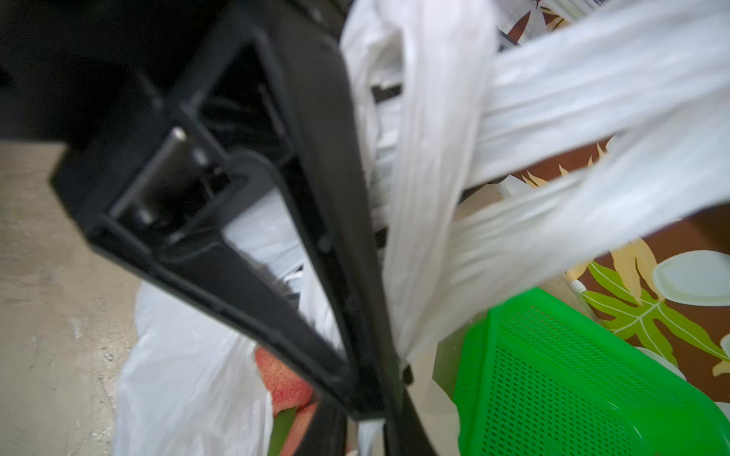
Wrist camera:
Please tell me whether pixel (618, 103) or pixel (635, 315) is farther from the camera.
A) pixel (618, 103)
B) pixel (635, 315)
B)
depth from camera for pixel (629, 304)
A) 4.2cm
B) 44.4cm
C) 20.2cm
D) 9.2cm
B)
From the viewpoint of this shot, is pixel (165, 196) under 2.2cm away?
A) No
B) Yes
A)
